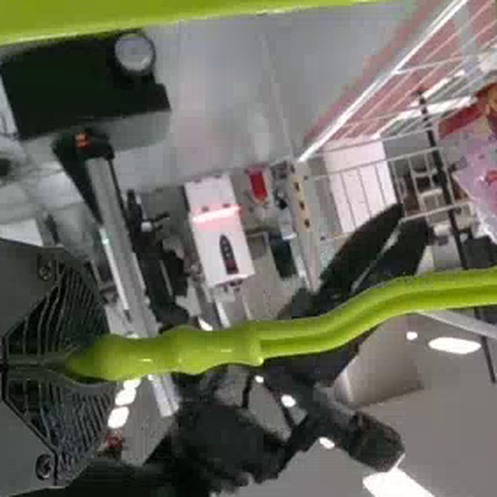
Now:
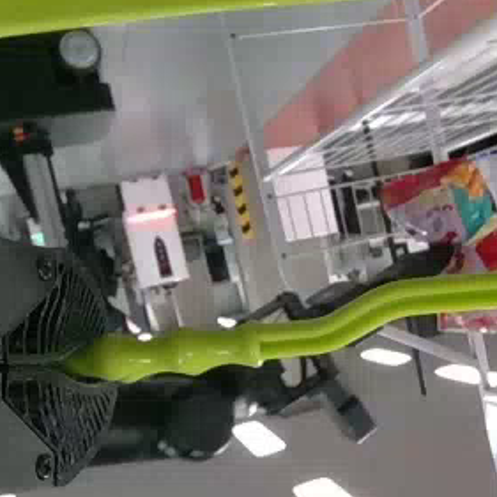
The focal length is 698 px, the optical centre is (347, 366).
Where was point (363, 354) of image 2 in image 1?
[431, 344]
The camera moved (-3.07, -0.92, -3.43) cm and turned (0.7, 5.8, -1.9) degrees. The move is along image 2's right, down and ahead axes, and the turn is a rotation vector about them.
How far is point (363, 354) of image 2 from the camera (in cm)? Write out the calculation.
In image 1: (431, 344)
Lens distortion: small
With the camera's turn undone = (431, 344) rotated by (-0.7, -5.8, 1.9) degrees = (360, 354)
Shift in x = 360 − 363 = -3 px, too small to triangulate
Estimated depth ≈ 725.1 cm
